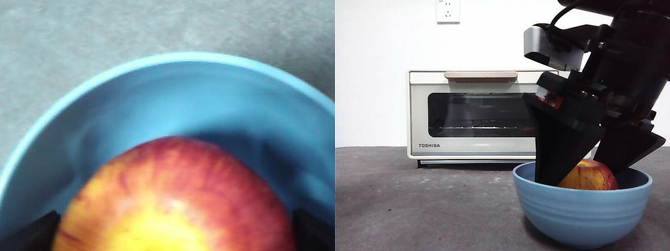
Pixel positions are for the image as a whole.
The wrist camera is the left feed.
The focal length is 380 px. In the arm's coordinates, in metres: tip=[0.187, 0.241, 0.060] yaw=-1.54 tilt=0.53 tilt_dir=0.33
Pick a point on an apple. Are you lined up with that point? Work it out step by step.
Apple: at (174, 238)
Going straight down, the gripper lands at: (179, 222)
Error right in the image ≈ 0.003 m
Error up in the image ≈ -0.001 m
Image right, in the arm's axes = (cos(yaw), sin(yaw)) = (cos(-1.54), sin(-1.54)) = (0.031, -1.000)
Image up, in the arm's axes = (-sin(yaw), cos(yaw)) = (1.000, 0.031)
Move = error right × image right + error up × image up = 0.003 × (0.031, -1.000) + (-0.001) × (1.000, 0.031) = (-0.001, -0.003) m
Target = tip + move = (0.187, 0.241) + (-0.001, -0.003) = (0.186, 0.238) m
Distance to move = √((-0.001)² + (-0.003)²) = 0.003 m
Lined up (within 0.02 m)? 0.003 < 0.02, so yes
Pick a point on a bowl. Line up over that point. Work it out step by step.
Bowl: at (178, 91)
Going straight down, the gripper lands at: (179, 222)
Error right in the image ≈ -0.001 m
Error up in the image ≈ 0.044 m
Image right, in the arm's axes = (cos(yaw), sin(yaw)) = (cos(-1.54), sin(-1.54)) = (0.031, -1.000)
Image up, in the arm's axes = (-sin(yaw), cos(yaw)) = (1.000, 0.031)
Move = error right × image right + error up × image up = -0.001 × (0.031, -1.000) + 0.044 × (1.000, 0.031) = (0.044, 0.002) m
Target = tip + move = (0.187, 0.241) + (0.044, 0.002) = (0.231, 0.243) m
Distance to move = √(0.044² + 0.002²) = 0.044 m
Lined up to begin with (within 0.02 m)? 0.044 ≥ 0.02, so no
